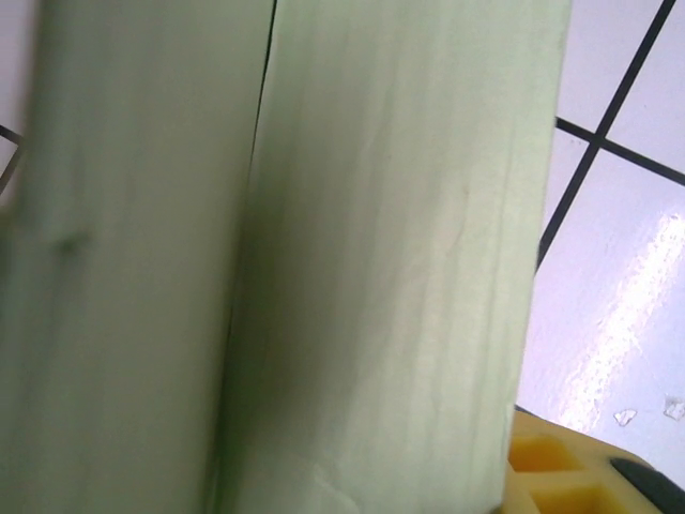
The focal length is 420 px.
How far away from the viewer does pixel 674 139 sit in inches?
5.84

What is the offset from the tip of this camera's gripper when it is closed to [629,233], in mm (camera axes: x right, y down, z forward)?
(100, -43, 54)

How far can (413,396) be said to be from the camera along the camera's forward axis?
0.176 feet

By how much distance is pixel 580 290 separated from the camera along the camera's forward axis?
0.485 ft

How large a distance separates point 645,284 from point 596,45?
0.289 feet

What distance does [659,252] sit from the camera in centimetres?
14.6

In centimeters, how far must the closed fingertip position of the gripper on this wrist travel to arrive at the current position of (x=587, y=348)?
9.9

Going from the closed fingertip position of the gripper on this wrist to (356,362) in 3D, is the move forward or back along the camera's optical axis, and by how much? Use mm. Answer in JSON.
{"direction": "back", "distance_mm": 40}

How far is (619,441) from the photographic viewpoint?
5.61 inches

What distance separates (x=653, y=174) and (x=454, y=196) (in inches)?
5.34

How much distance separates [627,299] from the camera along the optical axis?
14.6 centimetres

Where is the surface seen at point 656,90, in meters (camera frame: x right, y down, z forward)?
(0.113, -0.060, 0.150)

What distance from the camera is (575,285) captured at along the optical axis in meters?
0.148

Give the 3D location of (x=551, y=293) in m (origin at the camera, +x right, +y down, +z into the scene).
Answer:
(0.075, 0.012, 0.149)

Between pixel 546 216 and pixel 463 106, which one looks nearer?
pixel 463 106

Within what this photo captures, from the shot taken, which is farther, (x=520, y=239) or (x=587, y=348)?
(x=587, y=348)

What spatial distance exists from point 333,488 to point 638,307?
14.0 cm

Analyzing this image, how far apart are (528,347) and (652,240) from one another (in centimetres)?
5.7

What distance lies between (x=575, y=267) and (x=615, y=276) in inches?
0.55

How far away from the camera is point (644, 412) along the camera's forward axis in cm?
14.2

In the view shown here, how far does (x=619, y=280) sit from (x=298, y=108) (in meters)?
0.139

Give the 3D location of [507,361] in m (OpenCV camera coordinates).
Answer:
(0.023, 0.014, 0.057)

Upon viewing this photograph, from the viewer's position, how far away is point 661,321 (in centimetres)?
14.4
